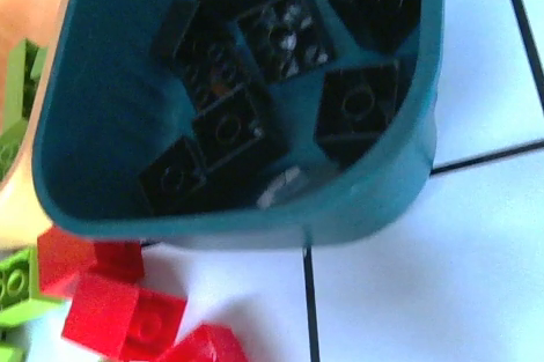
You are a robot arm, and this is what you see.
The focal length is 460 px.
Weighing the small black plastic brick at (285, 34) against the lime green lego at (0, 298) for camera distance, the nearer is the small black plastic brick.
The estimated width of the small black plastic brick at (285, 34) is 3.3cm.
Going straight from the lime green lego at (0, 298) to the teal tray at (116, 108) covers 12.3cm.
